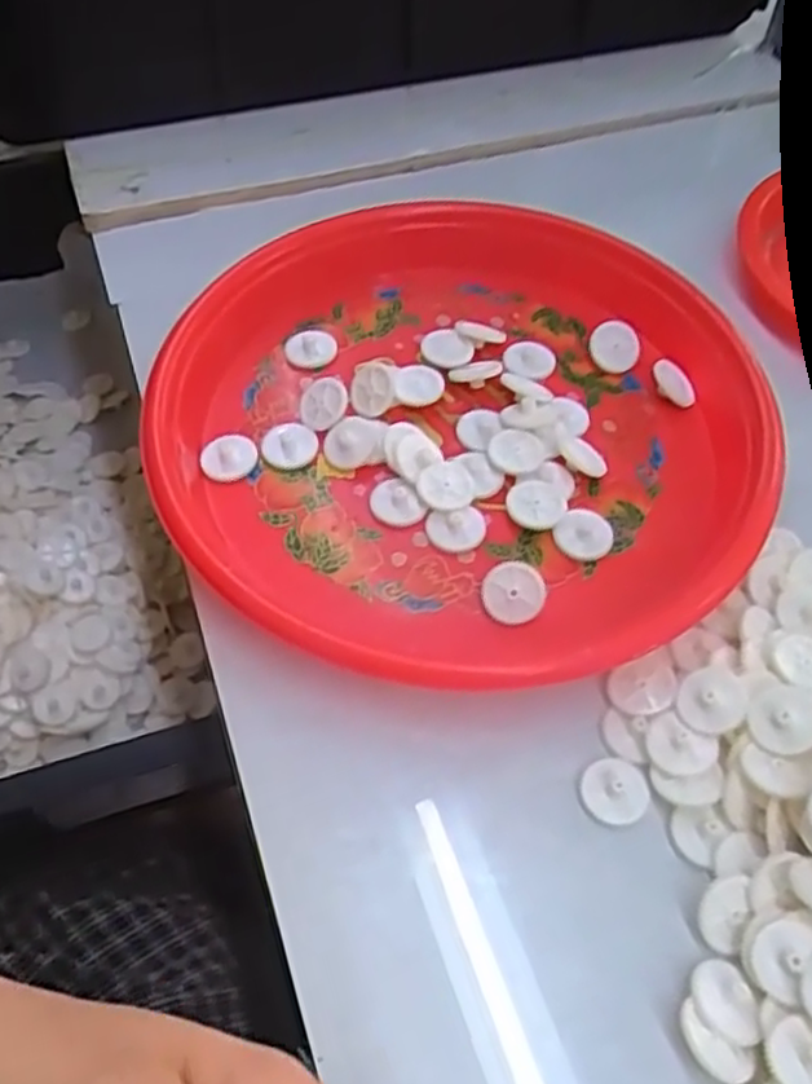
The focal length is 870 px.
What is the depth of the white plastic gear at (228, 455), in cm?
34.3
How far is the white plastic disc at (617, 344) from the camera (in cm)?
37.6
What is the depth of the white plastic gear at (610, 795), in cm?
27.2
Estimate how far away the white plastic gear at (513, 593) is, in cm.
30.4
